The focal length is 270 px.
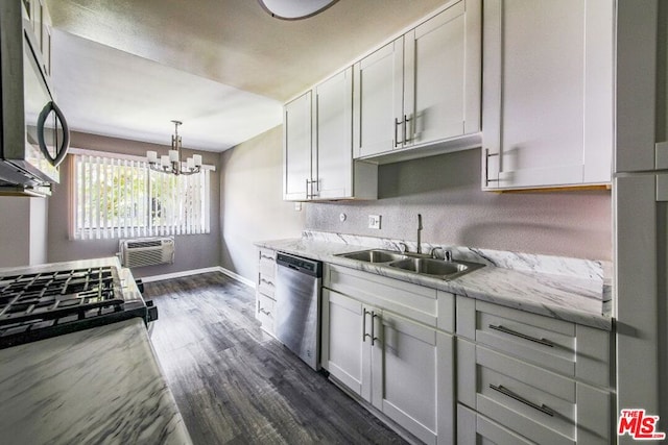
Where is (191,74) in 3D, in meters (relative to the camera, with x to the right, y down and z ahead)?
(-1.25, -1.30, 2.34)

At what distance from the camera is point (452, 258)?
1.83m

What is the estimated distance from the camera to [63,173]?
150 inches

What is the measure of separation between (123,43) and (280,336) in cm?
256

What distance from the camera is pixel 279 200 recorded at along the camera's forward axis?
3.75 metres

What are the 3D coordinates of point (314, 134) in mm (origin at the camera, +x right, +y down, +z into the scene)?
(-178, -810, 2471)

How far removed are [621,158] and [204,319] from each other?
139 inches

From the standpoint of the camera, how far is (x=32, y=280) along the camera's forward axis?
4.04 feet

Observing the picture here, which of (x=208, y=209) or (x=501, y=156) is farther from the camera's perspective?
(x=208, y=209)

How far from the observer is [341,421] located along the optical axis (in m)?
1.62

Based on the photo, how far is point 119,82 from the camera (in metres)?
2.49

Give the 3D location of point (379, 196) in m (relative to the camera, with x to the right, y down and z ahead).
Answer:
(0.40, -0.23, 2.34)

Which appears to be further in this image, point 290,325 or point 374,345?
point 290,325

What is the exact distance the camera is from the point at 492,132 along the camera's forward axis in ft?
4.48

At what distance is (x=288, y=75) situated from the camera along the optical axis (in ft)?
7.63

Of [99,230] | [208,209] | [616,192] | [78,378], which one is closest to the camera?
[78,378]

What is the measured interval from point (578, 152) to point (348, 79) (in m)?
1.60

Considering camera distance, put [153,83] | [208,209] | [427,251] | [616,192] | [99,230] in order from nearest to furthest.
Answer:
[616,192] → [427,251] → [153,83] → [99,230] → [208,209]

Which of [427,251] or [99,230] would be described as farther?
[99,230]

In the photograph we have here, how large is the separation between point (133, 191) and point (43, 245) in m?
1.33

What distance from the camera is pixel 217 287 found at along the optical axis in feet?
14.2

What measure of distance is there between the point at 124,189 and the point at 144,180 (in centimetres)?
31

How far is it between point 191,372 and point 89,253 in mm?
3376
